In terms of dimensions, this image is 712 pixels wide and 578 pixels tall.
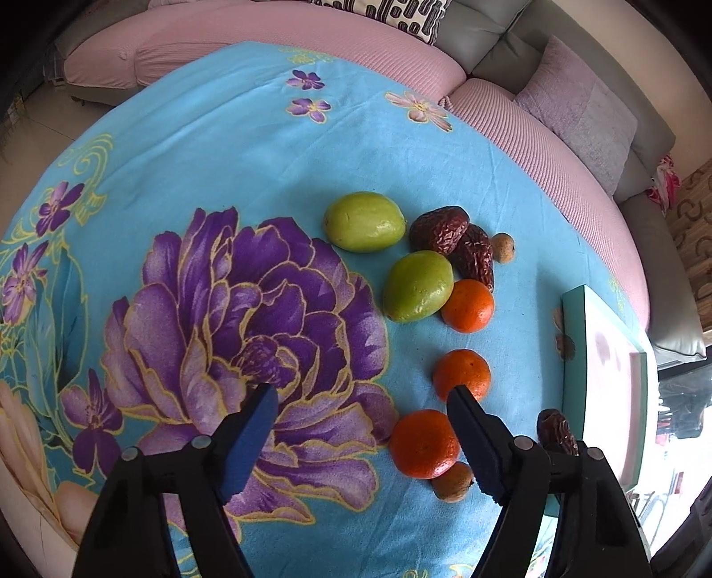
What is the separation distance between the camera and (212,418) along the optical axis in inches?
4.40

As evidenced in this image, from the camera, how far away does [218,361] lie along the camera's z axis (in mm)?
121

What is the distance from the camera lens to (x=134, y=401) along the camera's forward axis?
9.8 cm

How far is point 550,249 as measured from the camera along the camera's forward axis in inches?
10.03

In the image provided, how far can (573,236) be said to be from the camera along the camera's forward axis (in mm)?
294

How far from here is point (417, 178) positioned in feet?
0.685

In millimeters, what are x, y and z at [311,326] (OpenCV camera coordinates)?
(-26, 7, 144)

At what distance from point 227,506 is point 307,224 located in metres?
0.168

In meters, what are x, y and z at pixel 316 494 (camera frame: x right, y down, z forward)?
(-0.023, 0.094, 0.118)

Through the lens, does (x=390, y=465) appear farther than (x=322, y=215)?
No

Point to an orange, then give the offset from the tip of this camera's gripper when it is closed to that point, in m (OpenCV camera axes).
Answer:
(424, 443), offset (0.031, 0.029, -0.009)

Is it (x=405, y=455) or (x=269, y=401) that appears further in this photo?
(x=405, y=455)

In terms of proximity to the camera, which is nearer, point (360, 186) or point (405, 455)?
point (405, 455)

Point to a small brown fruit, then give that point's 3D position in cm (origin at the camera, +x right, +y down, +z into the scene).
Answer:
[453,481], at (5.3, 9.7, 12.9)

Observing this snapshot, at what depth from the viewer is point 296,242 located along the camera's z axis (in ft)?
0.508

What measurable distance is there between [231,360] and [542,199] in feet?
1.273

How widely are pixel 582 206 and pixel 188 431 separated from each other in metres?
0.610

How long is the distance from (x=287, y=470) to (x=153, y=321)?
0.340 ft

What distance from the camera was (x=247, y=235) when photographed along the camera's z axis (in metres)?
0.144
